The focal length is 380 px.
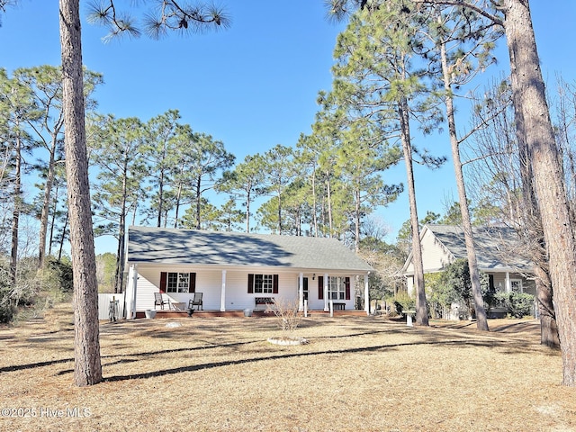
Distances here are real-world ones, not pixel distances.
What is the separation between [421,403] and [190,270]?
48.2 feet

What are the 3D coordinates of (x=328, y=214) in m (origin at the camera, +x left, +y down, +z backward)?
(-3.65, -0.12, -33.94)

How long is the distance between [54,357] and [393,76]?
13646 millimetres

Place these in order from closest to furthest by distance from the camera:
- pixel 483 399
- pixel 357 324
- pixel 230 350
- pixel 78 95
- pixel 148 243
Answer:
pixel 483 399
pixel 78 95
pixel 230 350
pixel 357 324
pixel 148 243

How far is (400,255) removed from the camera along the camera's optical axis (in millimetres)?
34281

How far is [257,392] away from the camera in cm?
516

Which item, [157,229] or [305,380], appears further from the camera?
[157,229]

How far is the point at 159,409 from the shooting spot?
445 centimetres

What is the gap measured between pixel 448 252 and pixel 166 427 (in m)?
20.3

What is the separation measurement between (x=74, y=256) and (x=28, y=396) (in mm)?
1900

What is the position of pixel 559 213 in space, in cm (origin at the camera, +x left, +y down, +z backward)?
(-396, -3, -554)

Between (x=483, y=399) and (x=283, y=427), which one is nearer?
(x=283, y=427)

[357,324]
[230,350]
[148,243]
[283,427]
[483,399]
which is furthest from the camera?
[148,243]

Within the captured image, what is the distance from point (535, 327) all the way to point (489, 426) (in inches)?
499

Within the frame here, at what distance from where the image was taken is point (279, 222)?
111ft

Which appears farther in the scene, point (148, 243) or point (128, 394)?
point (148, 243)

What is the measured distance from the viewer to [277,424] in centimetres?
404

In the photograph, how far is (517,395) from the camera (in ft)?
17.0

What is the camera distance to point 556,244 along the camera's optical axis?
217 inches

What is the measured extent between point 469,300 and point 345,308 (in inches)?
240

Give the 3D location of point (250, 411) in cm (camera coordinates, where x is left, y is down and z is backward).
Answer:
(43, 227, -441)

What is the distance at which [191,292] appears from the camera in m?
18.0

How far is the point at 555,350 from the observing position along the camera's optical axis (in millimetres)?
8812
